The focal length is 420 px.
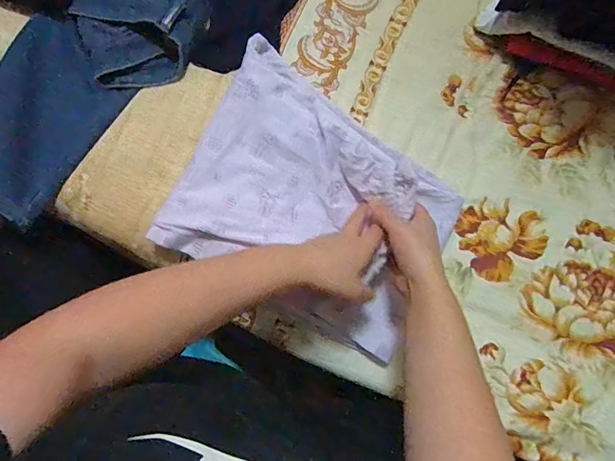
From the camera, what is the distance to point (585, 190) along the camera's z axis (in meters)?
0.60

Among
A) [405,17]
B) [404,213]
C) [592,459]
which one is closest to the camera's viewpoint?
[404,213]

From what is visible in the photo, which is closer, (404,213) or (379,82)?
(404,213)

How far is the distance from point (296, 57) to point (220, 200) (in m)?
0.23

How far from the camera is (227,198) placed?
0.51m

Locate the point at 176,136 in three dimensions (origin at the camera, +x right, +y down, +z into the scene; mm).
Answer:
(-177, -127, 544)

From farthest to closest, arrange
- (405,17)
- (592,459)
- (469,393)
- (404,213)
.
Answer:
(405,17)
(592,459)
(404,213)
(469,393)

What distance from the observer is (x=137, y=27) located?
53.9cm

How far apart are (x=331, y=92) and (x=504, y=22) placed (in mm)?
257

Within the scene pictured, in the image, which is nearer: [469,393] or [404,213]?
[469,393]

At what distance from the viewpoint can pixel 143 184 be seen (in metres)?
0.53

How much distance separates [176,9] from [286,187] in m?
0.27

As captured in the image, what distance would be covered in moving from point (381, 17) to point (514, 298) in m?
0.42

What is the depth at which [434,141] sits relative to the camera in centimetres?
58.1

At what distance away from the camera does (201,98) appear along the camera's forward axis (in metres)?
0.56

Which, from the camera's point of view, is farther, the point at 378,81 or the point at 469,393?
the point at 378,81

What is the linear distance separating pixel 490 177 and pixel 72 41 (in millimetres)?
593

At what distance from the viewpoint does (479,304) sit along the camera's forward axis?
1.836ft

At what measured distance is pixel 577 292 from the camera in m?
0.57

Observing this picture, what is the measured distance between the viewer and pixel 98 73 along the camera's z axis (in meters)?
0.54

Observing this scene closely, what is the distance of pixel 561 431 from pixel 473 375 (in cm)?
25.4

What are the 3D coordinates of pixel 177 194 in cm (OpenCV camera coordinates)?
(-16.5, -4.6, 51.5)

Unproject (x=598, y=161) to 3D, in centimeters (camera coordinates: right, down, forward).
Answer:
(39.2, -9.7, 60.7)
